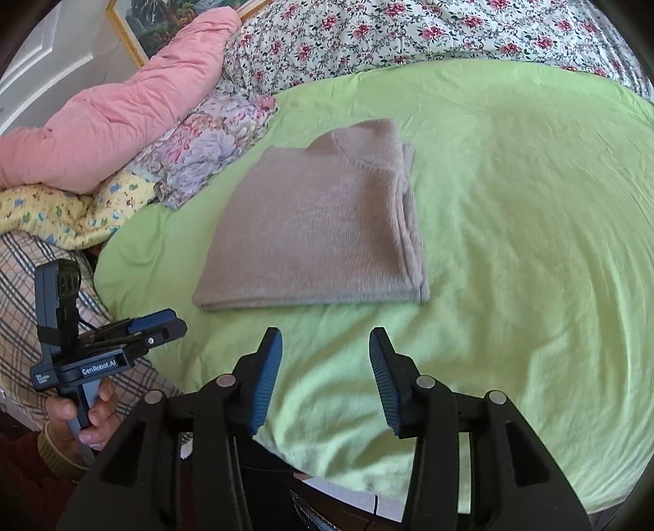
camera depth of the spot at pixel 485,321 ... 14 cm
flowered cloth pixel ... 213,138
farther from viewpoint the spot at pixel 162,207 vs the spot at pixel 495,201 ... the spot at pixel 162,207
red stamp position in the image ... red stamp not visible
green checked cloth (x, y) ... not found
